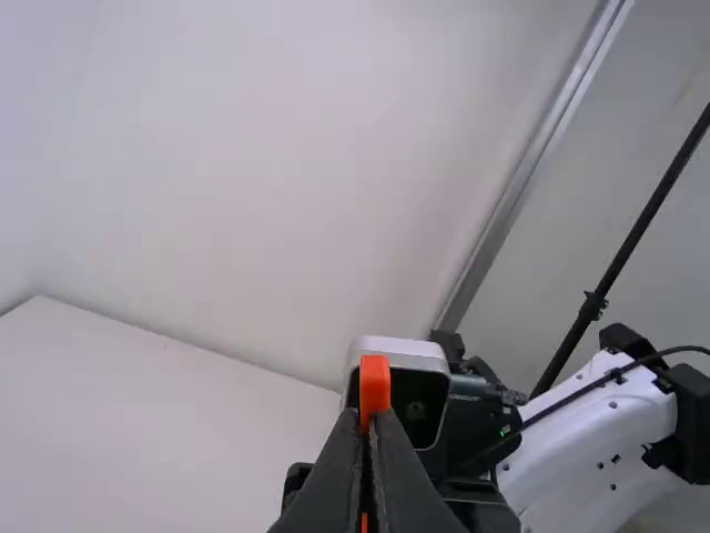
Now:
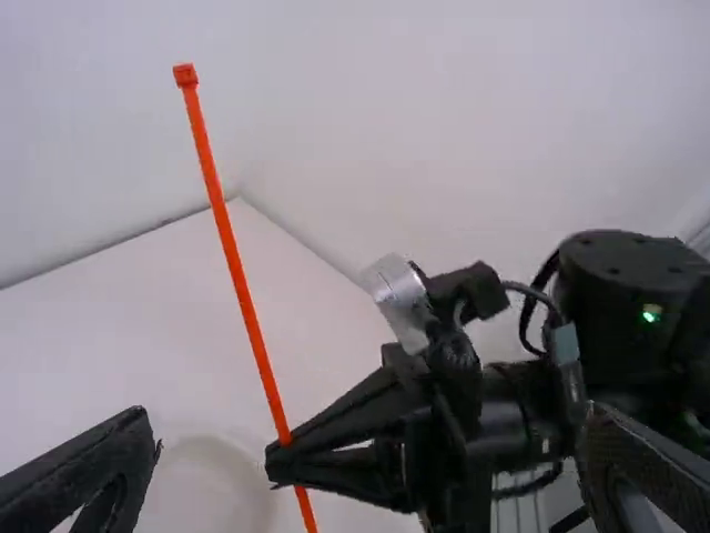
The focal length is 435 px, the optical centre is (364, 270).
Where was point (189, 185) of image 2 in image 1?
out of view
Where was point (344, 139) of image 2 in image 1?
[142, 204]
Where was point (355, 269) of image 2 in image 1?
[197, 334]
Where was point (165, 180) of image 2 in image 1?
out of view
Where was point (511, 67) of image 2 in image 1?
[290, 99]
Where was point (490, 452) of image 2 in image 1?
moved
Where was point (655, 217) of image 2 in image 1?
[456, 207]
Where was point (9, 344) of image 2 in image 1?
out of view
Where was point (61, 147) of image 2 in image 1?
out of view
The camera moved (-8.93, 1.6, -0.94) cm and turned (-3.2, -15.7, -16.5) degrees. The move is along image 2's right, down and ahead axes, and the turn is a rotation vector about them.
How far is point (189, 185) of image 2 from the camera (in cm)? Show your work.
Same point in image 1: out of view, so can't triangulate
Depth by eye ≈ 76.9 cm
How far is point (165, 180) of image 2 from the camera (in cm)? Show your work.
Same point in image 1: out of view, so can't triangulate
Depth by eye ≈ 69.2 cm
